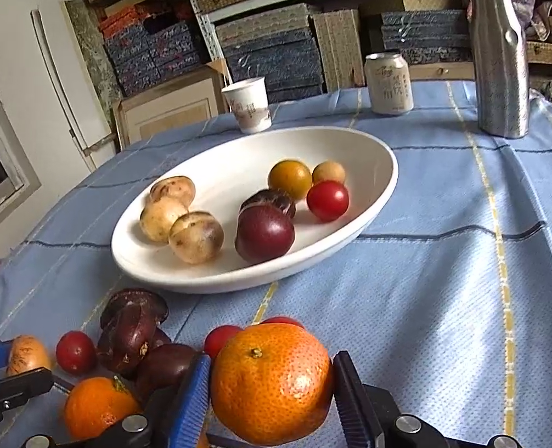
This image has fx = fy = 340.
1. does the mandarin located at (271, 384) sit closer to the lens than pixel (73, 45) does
yes
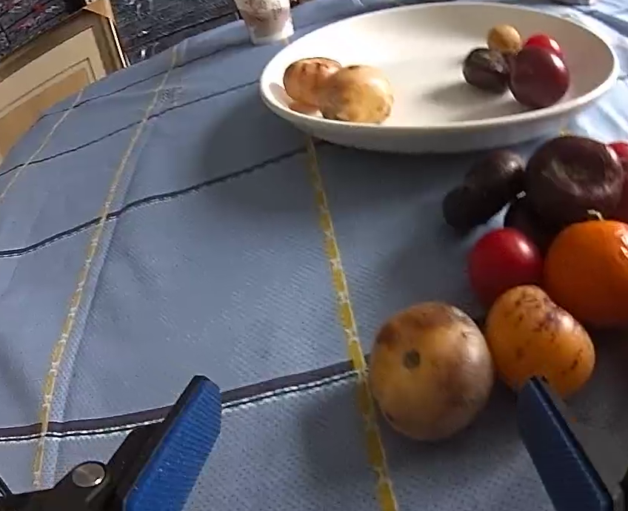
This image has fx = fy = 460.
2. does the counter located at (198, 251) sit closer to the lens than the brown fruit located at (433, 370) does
no
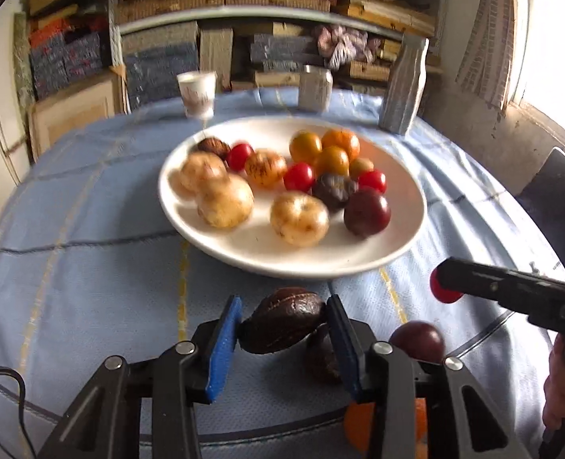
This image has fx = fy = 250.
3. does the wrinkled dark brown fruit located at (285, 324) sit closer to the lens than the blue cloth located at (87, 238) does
yes
